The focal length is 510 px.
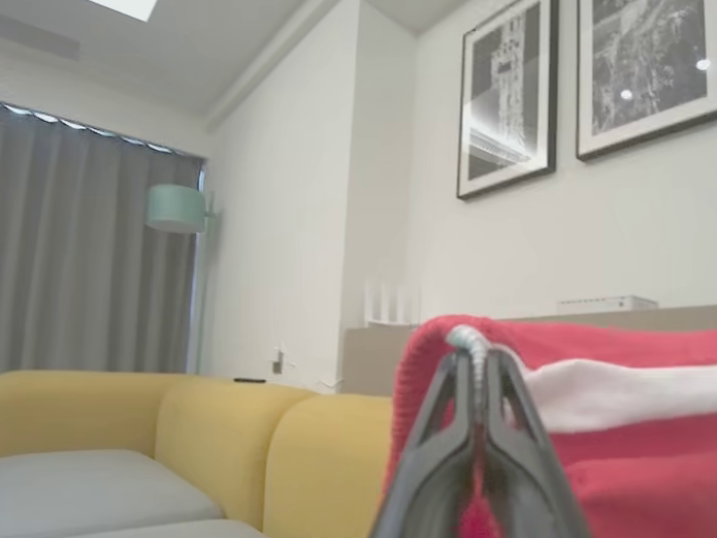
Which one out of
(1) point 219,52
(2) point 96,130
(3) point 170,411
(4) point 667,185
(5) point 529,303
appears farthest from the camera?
(2) point 96,130

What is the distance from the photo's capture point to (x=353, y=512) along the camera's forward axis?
1.025m

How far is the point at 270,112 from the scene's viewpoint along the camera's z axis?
108.47 inches

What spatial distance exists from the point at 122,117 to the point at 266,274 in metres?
1.688

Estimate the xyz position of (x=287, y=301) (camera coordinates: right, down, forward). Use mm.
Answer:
(-287, 139, 2239)

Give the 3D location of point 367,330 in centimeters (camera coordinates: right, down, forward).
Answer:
(3.3, 20.7, 171.3)

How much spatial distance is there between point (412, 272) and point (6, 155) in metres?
2.480

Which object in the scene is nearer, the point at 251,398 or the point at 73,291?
the point at 251,398

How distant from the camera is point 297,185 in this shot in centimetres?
232.3

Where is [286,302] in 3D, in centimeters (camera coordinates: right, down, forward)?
(-29.4, 14.4, 225.7)

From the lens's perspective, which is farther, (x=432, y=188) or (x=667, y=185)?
(x=432, y=188)

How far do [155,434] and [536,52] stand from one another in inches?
86.69

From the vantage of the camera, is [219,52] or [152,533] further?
[219,52]

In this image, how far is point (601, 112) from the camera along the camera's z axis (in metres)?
1.286

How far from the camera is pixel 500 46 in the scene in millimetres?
1682

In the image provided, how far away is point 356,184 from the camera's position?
1.933 metres

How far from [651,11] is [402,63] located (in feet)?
3.550

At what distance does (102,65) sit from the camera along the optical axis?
10.712 ft

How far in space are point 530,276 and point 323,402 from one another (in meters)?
0.688

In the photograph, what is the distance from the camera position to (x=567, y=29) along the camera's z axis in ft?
4.843

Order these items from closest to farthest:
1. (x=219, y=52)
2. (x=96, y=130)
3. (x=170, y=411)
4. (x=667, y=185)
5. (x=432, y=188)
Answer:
1. (x=667, y=185)
2. (x=432, y=188)
3. (x=170, y=411)
4. (x=219, y=52)
5. (x=96, y=130)

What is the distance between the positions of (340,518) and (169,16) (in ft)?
8.303

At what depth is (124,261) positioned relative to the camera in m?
3.394
